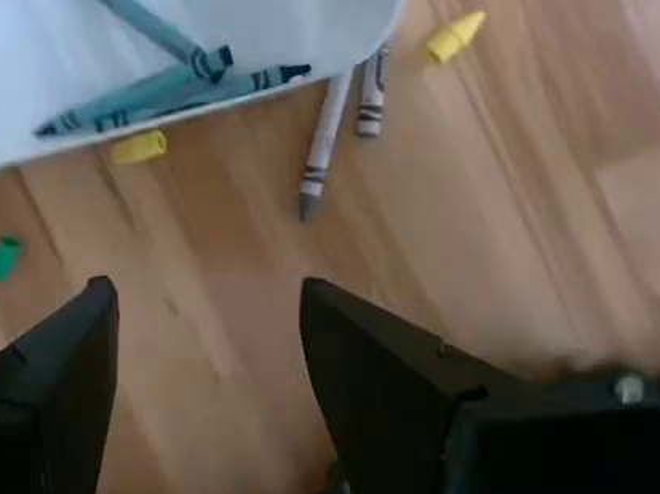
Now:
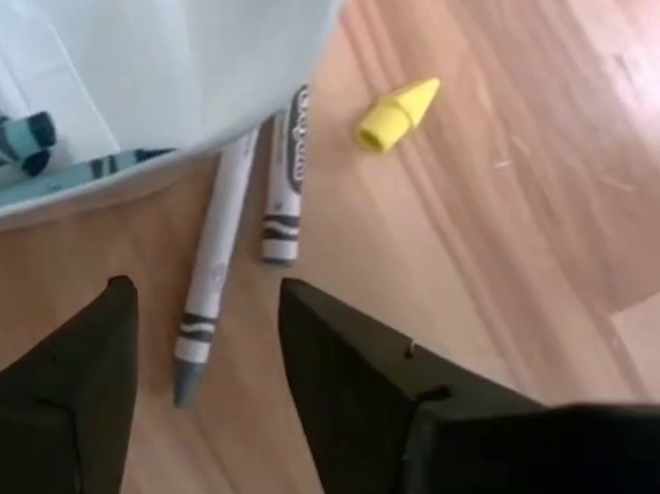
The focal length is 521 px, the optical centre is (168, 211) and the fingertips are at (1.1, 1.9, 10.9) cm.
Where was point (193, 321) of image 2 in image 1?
[312, 170]
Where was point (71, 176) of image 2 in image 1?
[240, 84]
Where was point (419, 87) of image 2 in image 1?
[469, 18]
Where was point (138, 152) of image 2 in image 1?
[281, 68]
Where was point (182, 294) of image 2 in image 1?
[306, 155]
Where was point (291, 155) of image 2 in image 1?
[379, 67]
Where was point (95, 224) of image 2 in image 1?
[251, 114]
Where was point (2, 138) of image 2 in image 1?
[204, 61]
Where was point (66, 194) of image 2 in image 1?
[239, 100]
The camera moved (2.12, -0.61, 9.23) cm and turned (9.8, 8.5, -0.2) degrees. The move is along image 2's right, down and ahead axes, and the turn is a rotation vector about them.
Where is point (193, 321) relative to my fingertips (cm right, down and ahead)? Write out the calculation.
In image 1: (312, 170)
Lens distortion: small
Without the rotation = (312, 170) rotated by (-9.8, -8.5, 0.2) degrees = (231, 260)
Parallax in y = 260 - 321 = -61 px
Pixels from centre = 260 - 211 = 49 px
Depth = (focal length * move down - pixels from centre * move ahead) / parallax = (521 * (-0.61) - 49 * 9.23) / (-61) = (-317.81 - 452.27) / (-61) = -770.08 / (-61) = 12.6 cm
Right of the camera = (x - centre x) * depth / focal length = (193 - 168) * 12.6 / 521 = 0.6 cm
Down from the camera = (y - centre y) * depth / focal length = (321 - 211) * 12.6 / 521 = 2.7 cm
Offset = (right, down, depth) - fingertips = (0.6, 2.7, 12.6) - (1.1, 1.9, 10.9) = (-0.5, 0.8, 1.7) cm
If I closed now, would that point be between the fingertips? maybe
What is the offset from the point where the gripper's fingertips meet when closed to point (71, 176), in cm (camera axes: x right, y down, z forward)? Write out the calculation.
In image 1: (240, 84)
Lens distortion: small
Without the rotation = (240, 84) rotated by (-9.8, -8.5, 0.2) degrees = (161, 176)
Parallax in x = 161 - 71 = 90 px
Pixels from centre = 161 - 168 = -7 px
Depth = (focal length * move right - pixels from centre * move ahead) / parallax = (521 * 2.12 - (-7) * 9.23) / 90 = (1104.52 - (-64.61)) / 90 = 1169.13 / 90 = 13.0 cm
Right of the camera = (x - centre x) * depth / focal length = (71 - 168) * 13.0 / 521 = -2.4 cm
Down from the camera = (y - centre y) * depth / focal length = (176 - 211) * 13.0 / 521 = -0.9 cm
Offset = (right, down, depth) - fingertips = (-2.4, -0.9, 13.0) - (1.1, 1.9, 10.9) = (-3.5, -2.8, 2.1) cm
If I closed now, would that point be between the fingertips? no
